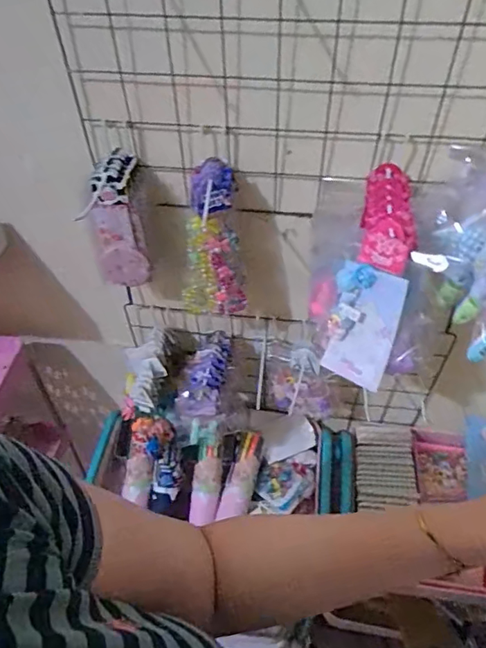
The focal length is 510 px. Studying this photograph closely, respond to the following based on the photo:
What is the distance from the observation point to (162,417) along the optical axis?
812 mm

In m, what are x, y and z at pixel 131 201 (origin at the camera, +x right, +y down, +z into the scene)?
(-0.132, -0.144, 0.606)

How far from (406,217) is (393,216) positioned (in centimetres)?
2.1

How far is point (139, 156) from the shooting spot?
609mm

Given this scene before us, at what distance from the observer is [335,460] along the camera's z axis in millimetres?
962

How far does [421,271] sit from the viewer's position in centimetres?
49.9

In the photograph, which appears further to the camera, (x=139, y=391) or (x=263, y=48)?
(x=139, y=391)

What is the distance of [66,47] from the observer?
1.704ft

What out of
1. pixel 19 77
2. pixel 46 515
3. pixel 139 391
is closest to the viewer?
pixel 46 515

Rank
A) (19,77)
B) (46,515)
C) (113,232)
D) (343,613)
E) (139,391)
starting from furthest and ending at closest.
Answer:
(343,613) > (139,391) > (113,232) > (19,77) > (46,515)

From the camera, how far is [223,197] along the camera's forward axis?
1.919 ft

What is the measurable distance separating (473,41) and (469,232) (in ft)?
0.586

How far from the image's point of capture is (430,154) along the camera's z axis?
58.1 cm

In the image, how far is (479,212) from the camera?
50.1 cm

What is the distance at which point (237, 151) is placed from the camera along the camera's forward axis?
1.968 feet

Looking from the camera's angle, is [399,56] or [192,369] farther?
[192,369]

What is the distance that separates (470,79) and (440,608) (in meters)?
0.930

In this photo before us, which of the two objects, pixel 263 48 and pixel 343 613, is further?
pixel 343 613

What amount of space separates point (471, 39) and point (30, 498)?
0.533m

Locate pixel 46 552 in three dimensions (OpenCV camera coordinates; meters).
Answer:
(-0.097, 0.112, 0.253)

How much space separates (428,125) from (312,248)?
0.680ft

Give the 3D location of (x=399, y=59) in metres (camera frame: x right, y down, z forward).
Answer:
(0.154, -0.259, 0.503)

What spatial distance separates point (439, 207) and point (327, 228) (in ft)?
0.492
